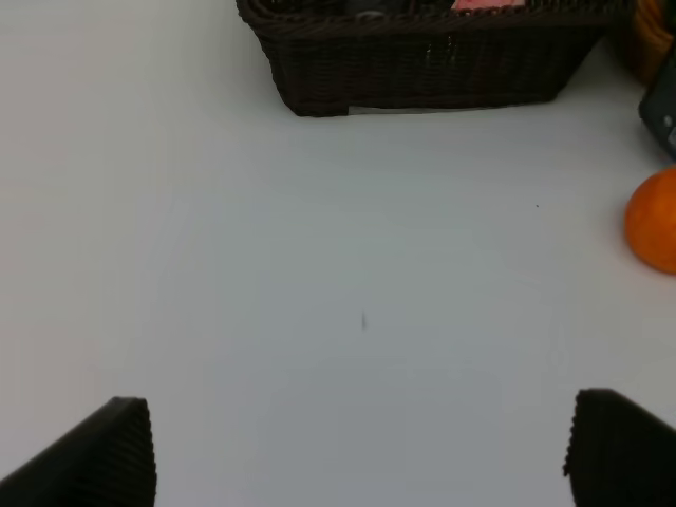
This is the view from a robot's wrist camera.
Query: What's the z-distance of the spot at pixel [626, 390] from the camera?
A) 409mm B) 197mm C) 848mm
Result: A
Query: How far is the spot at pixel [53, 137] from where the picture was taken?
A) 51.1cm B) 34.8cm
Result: A
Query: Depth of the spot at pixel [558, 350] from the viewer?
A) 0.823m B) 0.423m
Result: B
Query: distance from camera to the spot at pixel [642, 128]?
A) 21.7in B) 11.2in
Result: A
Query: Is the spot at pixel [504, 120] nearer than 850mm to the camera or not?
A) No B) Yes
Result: B
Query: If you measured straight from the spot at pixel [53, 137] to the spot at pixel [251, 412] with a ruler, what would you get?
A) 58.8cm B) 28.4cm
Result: B
